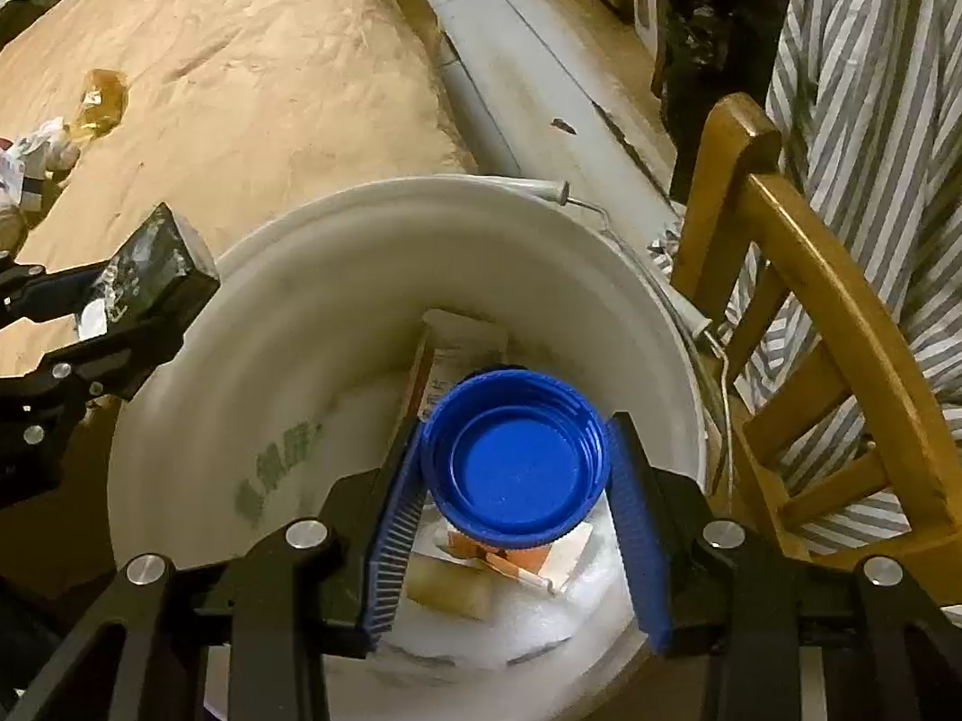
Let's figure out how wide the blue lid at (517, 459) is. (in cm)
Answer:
4.0
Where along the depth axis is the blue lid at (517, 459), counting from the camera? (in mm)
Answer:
114
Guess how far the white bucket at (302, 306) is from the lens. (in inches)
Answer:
11.3
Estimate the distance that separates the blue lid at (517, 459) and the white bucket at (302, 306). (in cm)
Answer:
21.2
